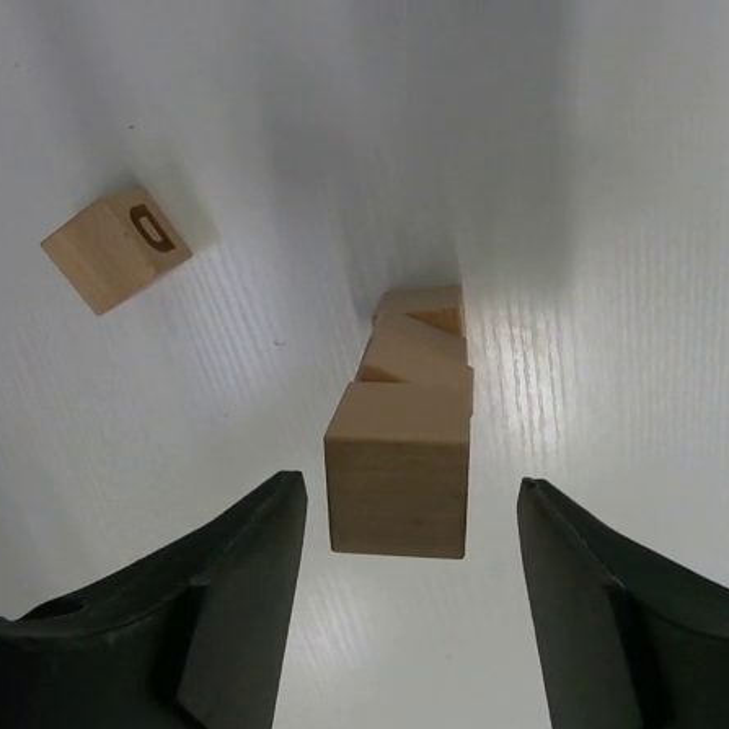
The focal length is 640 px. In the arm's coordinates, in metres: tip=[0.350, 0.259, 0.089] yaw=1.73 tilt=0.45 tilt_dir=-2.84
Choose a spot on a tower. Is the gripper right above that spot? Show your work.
Tower: pixel (400, 465)
Going straight down, the gripper lands at: (406, 492)
Offset right in the picture ≈ 0.000 m
Offset up in the picture ≈ 0.013 m
Picture right, in the arm's axes = (cos(yaw), sin(yaw)) = (cos(1.73), sin(1.73)) = (-0.159, 0.987)
Picture up, in the arm's axes = (-sin(yaw), cos(yaw)) = (-0.987, -0.159)
Move = offset right · picture right + offset up · picture up = 0.000 · (-0.159, 0.987) + 0.013 · (-0.987, -0.159) = (-0.013, -0.002) m
New position = tip + move = (0.350, 0.259) + (-0.013, -0.002) = (0.337, 0.257) m
Length of the move = √((-0.013)² + (-0.002)²) = 0.013 m
Lined up (within 0.02 m)? 0.013 < 0.02, so yes
